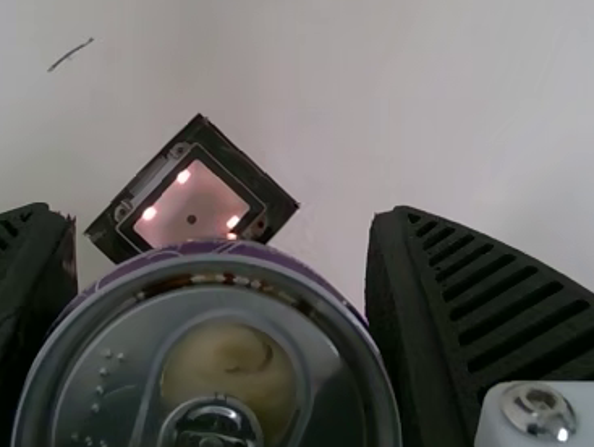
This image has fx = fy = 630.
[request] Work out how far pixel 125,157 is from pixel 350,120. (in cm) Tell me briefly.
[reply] The real-world distance between pixel 125,157 and pixel 350,120 is approximately 9.7 cm.
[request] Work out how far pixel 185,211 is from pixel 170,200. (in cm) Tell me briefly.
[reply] The real-world distance between pixel 185,211 and pixel 170,200 is approximately 0.8 cm.
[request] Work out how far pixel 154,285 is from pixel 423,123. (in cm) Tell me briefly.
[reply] The real-world distance between pixel 154,285 and pixel 423,123 is approximately 20.4 cm.
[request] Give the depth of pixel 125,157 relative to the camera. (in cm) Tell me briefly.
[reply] In this image, the depth of pixel 125,157 is roughly 25.9 cm.
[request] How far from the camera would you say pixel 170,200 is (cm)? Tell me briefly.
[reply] The distance from the camera to pixel 170,200 is 26.2 cm.
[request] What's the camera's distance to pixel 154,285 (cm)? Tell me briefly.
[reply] In this image, the depth of pixel 154,285 is roughly 9.5 cm.
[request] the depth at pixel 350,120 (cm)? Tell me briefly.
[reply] In camera coordinates, pixel 350,120 has a depth of 27.2 cm.
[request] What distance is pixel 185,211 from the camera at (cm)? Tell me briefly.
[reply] Pixel 185,211 is at a depth of 26.3 cm.
